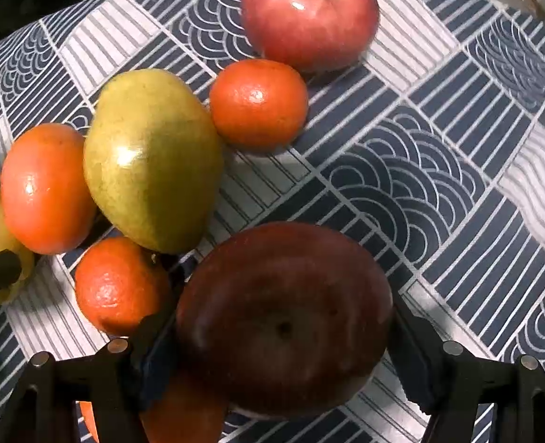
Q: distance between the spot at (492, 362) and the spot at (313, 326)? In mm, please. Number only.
59

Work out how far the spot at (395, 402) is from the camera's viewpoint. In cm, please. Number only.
11.5

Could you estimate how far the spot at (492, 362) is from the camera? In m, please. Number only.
0.061

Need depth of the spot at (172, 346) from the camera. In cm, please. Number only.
8.8

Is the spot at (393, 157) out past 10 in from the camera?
no

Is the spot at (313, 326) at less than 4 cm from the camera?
no

